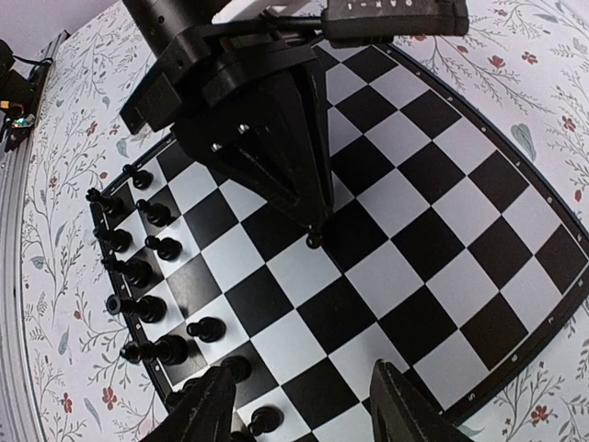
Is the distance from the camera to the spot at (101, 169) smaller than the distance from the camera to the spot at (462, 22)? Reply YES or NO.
NO

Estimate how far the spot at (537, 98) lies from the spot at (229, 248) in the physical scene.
About 264 millimetres

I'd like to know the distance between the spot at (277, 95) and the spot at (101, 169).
About 236 millimetres

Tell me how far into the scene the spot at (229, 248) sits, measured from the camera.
About 188 millimetres

